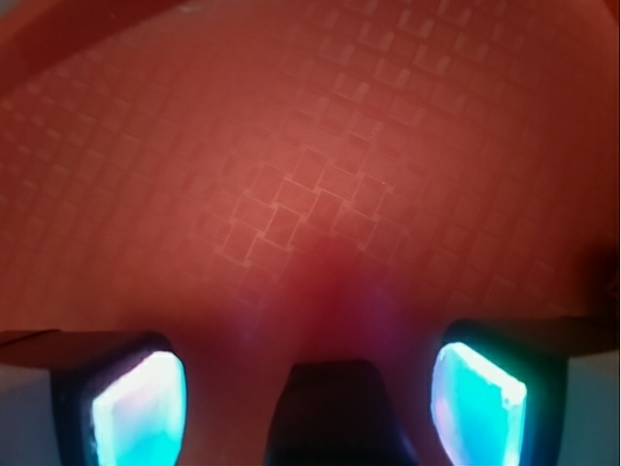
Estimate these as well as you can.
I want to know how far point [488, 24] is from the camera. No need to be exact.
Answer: 0.09m
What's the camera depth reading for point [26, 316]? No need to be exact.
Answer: 0.09m
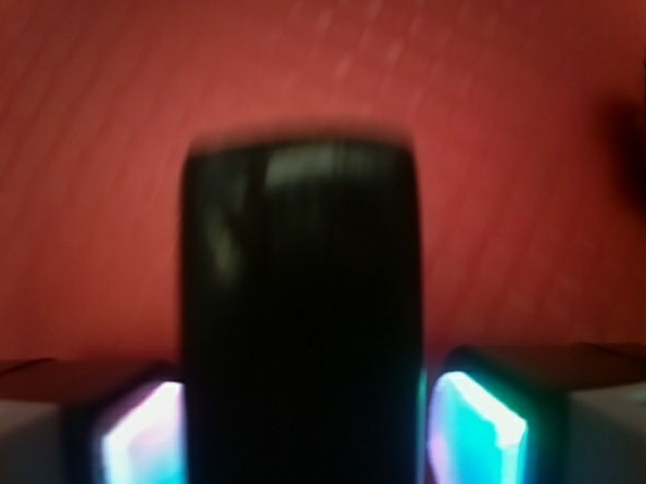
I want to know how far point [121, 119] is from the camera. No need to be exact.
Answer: 0.08m
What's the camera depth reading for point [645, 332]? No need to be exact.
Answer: 0.08m
